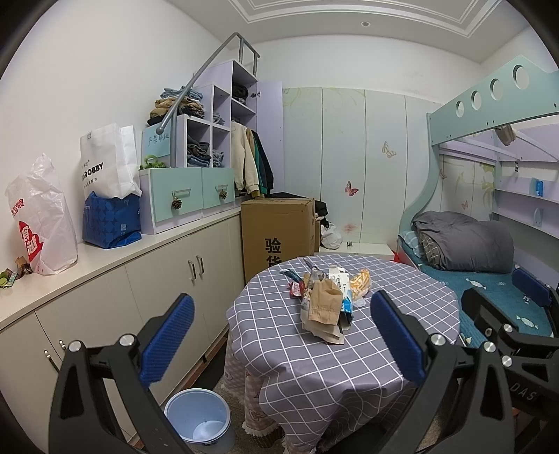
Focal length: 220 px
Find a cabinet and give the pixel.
<167, 279>
